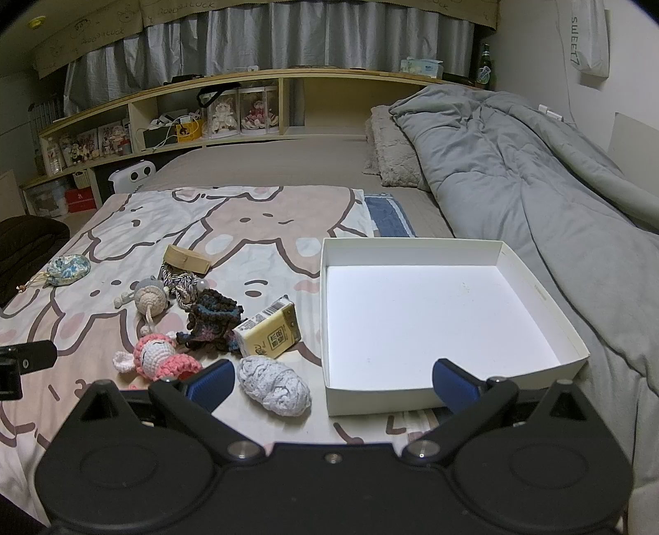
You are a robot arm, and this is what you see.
Is the surface at (527,401) at a shallower depth than the surface at (486,81)?
Yep
Is the surface at (554,398) at a shallower depth than the surface at (477,294)?
Yep
Is the surface at (156,241) at a shallower depth than the surface at (470,127)?
Yep
